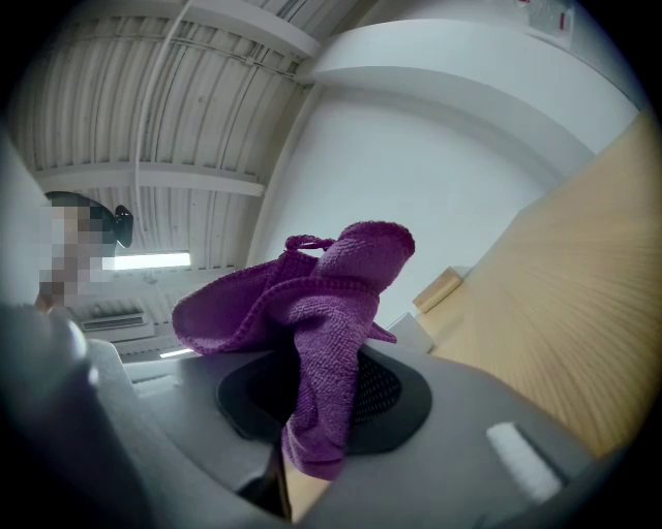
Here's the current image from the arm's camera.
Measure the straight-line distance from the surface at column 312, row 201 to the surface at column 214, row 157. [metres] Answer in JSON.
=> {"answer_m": 1.22}
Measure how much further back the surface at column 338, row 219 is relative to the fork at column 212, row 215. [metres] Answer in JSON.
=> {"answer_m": null}
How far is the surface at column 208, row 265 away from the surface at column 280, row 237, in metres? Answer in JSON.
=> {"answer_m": 1.54}
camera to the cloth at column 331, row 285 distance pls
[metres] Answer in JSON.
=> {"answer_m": 0.08}
